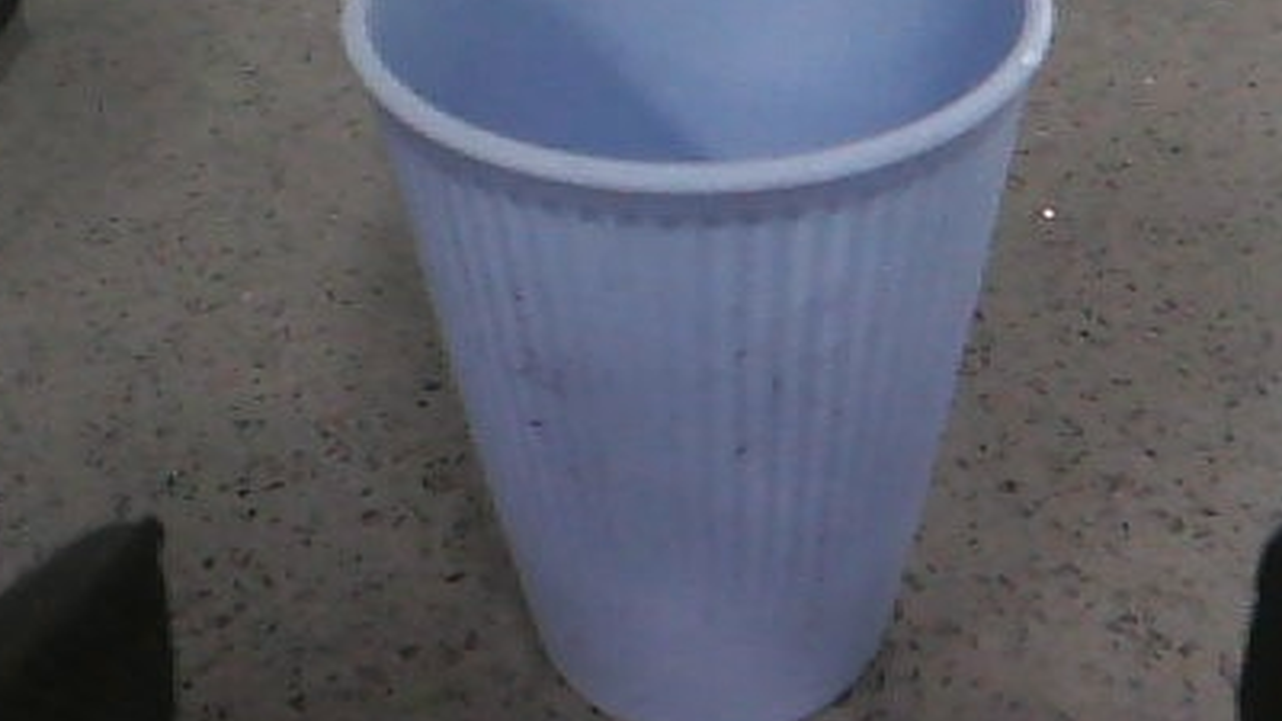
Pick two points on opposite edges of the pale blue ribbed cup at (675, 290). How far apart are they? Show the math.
Real size ≈ 6.9 cm
Edges: (452, 363), (1001, 185)
Apparent size = √((1001 − 452)² + (363 − 185)²) = 577 px
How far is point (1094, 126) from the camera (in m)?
0.359
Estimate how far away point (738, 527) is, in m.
0.190
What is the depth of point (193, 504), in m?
0.265
